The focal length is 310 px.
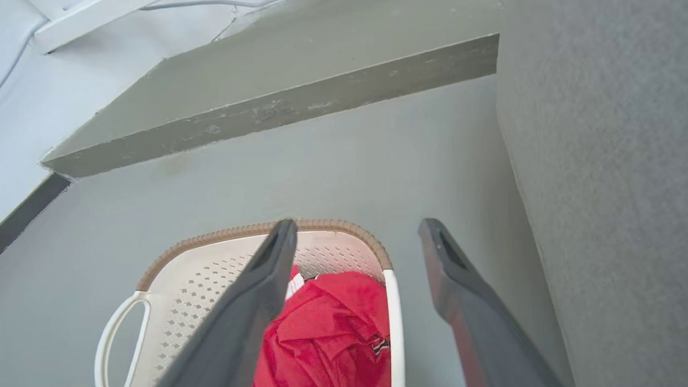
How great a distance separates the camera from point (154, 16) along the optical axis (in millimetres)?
708

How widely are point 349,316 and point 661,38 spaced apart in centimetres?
30.4

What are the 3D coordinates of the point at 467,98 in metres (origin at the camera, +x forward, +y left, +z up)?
(0.499, -0.198, 0.151)

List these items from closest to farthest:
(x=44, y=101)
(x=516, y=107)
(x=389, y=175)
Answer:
(x=516, y=107), (x=389, y=175), (x=44, y=101)

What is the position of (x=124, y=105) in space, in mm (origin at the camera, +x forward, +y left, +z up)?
(708, 499, 201)

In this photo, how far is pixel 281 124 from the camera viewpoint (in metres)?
0.602

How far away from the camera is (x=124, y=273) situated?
1.793 feet

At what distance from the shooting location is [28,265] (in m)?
0.645

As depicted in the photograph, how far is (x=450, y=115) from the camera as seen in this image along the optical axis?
1.617ft

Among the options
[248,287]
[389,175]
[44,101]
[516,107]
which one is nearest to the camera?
[248,287]

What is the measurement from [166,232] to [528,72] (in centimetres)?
59.0

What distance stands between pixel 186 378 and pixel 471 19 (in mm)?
575

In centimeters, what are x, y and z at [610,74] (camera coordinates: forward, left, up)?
(14.6, -12.8, 5.7)

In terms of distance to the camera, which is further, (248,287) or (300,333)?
(300,333)

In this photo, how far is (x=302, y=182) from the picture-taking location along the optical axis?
52.1cm

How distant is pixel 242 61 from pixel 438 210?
490mm

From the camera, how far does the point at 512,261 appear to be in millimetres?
358

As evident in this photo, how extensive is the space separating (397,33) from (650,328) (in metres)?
0.515

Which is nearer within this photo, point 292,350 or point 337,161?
point 292,350

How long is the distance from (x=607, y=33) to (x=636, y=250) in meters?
0.105

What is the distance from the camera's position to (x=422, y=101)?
1.728 feet

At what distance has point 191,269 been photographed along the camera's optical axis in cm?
35.9
